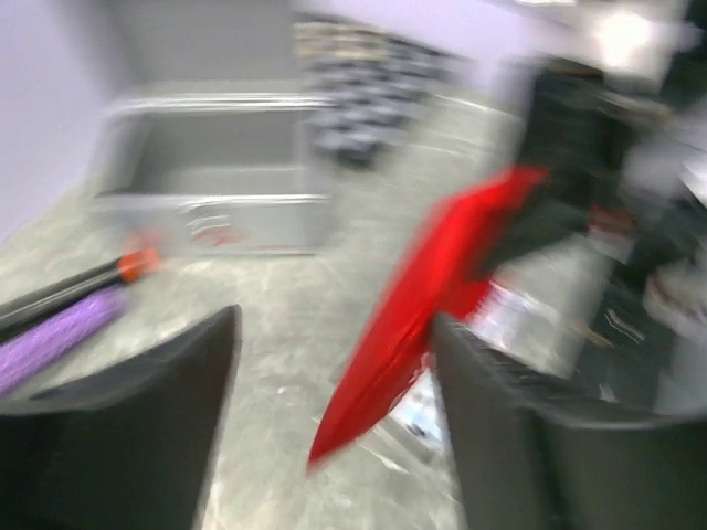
**Question:** point x=147, y=341 or point x=327, y=464 nearer to camera
**Answer:** Point x=327, y=464.

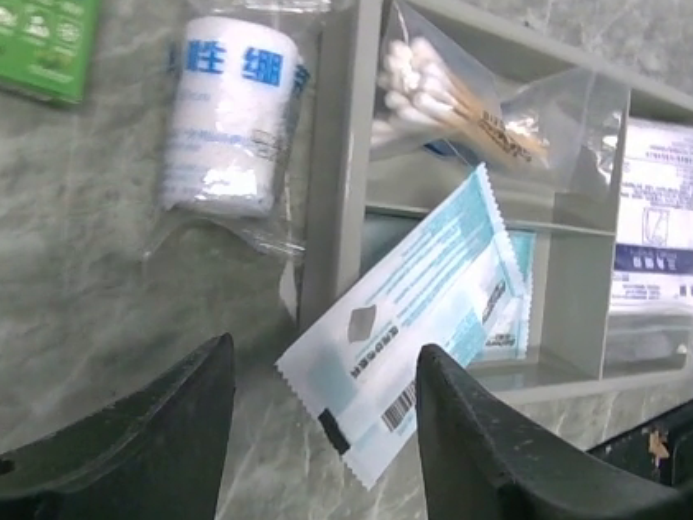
**Question:** point x=400, y=280 or point x=486, y=479 nearer to camera
**Answer:** Point x=486, y=479.

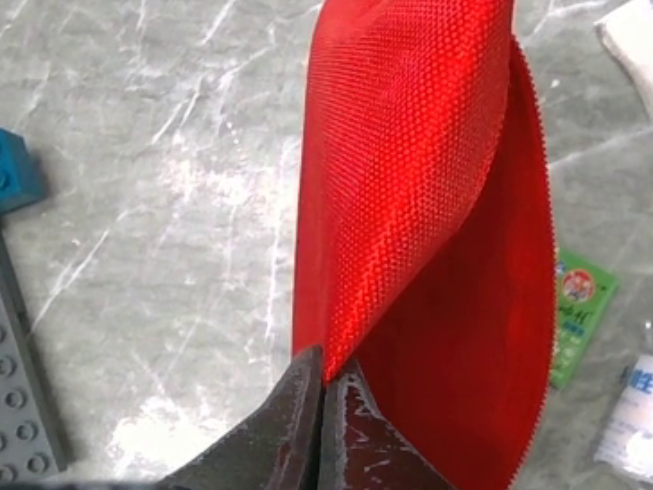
**Question:** point x=341, y=433 or point x=585, y=207 nearer to camera
**Answer:** Point x=341, y=433.

